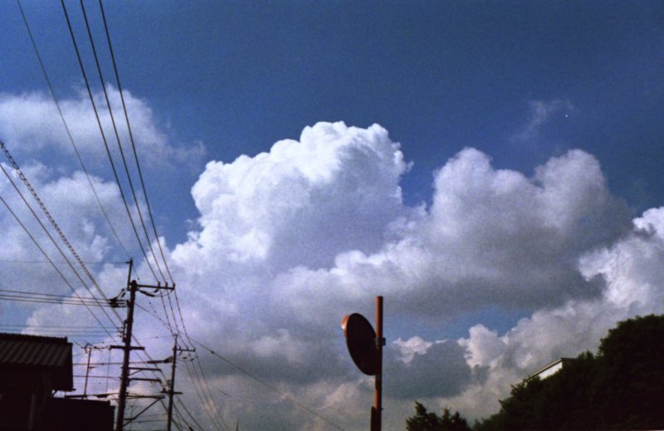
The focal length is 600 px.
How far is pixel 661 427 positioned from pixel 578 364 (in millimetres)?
9406

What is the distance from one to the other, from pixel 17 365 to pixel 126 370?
13.5m

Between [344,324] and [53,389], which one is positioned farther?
[53,389]

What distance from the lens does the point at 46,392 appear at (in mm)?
21875

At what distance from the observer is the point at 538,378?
60.8m

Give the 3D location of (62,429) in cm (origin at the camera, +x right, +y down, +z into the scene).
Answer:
(-1028, 817, 2298)

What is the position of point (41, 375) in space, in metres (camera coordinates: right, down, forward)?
(-10.27, 5.66, 21.27)

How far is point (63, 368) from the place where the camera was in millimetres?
23891

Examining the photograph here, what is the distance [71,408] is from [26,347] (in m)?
3.39

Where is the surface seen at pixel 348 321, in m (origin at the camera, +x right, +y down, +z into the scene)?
(0.19, 1.24, 7.00)

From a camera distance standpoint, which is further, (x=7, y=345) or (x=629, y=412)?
(x=629, y=412)

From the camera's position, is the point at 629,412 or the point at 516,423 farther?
the point at 516,423

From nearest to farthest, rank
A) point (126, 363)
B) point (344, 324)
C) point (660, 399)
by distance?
point (344, 324), point (126, 363), point (660, 399)

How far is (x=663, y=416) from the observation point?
48406 millimetres

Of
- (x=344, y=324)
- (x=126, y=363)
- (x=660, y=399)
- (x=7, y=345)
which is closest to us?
(x=344, y=324)

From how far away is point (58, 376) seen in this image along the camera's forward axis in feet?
82.2

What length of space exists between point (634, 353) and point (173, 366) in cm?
4018

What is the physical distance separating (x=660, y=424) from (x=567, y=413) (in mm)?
7886

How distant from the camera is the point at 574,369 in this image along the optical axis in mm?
55719

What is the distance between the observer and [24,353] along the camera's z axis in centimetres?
2152

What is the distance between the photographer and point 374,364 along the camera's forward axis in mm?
7258

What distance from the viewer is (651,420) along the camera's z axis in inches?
1909

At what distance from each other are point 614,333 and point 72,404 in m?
45.0
